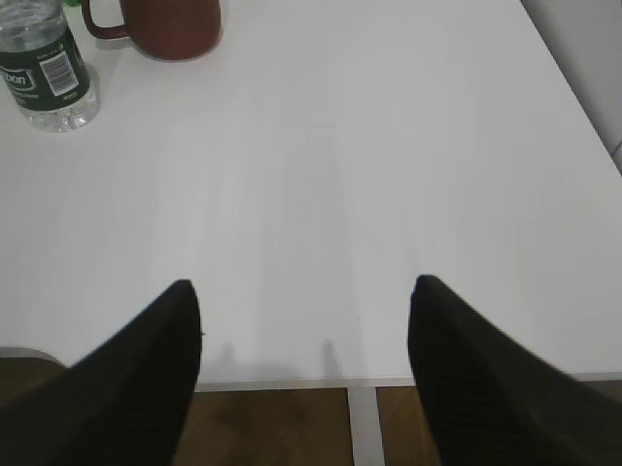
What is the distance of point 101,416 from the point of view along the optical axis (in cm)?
6.7

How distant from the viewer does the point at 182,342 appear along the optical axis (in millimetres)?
104

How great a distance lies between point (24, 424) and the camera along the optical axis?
2.52 inches

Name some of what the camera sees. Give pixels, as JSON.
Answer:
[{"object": "cestbon", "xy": [45, 66]}]

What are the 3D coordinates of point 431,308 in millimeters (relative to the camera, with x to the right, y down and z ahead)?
(26, 20, 103)

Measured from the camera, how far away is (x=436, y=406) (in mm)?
103

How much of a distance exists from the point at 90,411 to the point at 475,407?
61 mm

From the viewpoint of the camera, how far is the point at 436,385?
102mm

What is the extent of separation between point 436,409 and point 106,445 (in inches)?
2.64

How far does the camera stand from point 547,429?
2.41 inches

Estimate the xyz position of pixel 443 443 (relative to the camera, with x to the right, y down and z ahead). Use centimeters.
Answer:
(2.7, 4.7, 10.0)

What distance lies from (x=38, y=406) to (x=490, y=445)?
0.069 meters

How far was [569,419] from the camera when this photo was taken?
64 mm

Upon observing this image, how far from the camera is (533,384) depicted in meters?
0.074
